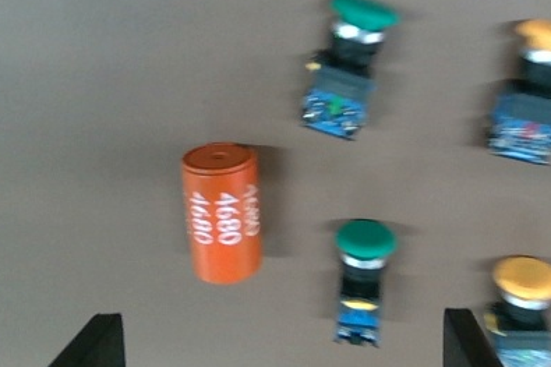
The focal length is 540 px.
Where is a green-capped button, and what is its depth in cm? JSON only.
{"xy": [364, 239], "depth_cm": 34.7}
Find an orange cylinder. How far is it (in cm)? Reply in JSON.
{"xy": [219, 169], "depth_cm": 32.2}
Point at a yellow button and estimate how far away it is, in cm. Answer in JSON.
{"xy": [529, 279], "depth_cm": 34.4}
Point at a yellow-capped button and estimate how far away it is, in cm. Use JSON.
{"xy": [544, 35], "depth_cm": 29.2}
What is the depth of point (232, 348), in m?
0.411
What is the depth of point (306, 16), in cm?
32.7
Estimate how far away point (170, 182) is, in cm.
37.1
